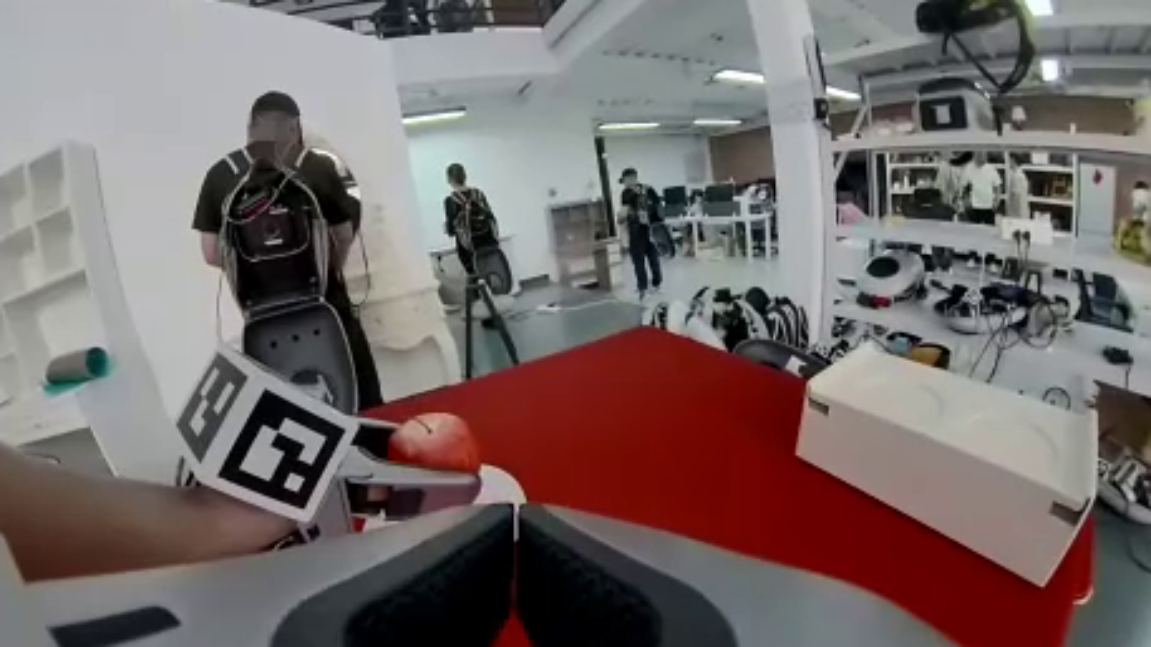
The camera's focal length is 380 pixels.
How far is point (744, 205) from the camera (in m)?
4.96
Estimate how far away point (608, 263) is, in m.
5.06
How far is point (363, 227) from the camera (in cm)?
184.0
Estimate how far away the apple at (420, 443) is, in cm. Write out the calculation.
Physical size ~ 7.1 cm
Edge pixels: (389, 443), (477, 443)
Size in pixels = 477 - 389 = 88 px
Distance from the camera = focal length * physical size / size in pixels = 380 * 7.1 / 88 = 30.7 cm
